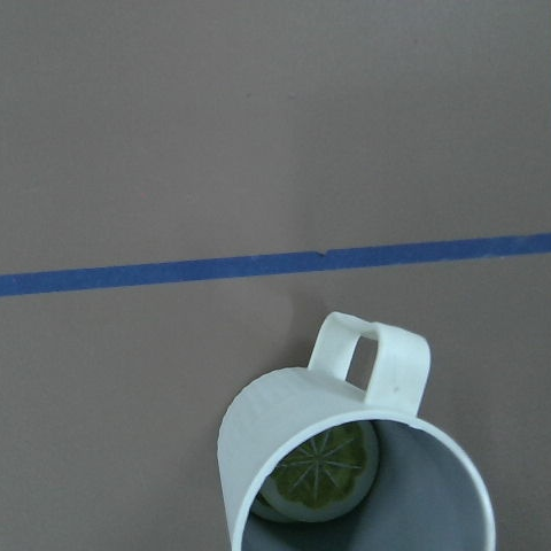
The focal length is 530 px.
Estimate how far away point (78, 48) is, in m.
0.239
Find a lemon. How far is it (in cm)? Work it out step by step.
Position in the image: (318, 471)
Edge pixels: (253, 513), (379, 450)
Span in the image = √((379 - 253)² + (513 - 450)²) = 141 px
Actual span ≈ 5.9 cm
Depth = focal length × actual span / span in the image = 530 × 5.9 / 141 = 22.2 cm
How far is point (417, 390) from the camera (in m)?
0.186
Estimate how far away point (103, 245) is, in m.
0.242
